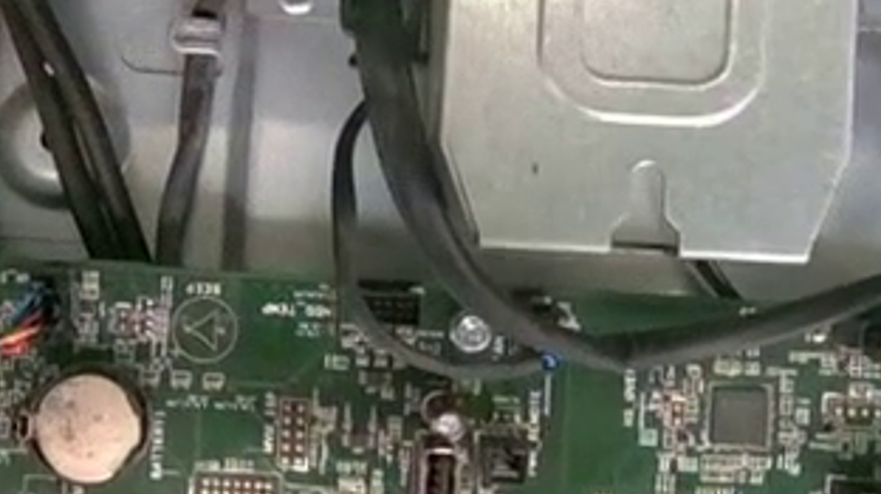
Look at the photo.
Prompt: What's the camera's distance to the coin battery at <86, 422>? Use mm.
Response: approximately 207 millimeters

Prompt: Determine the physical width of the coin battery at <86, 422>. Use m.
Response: approximately 0.020 meters

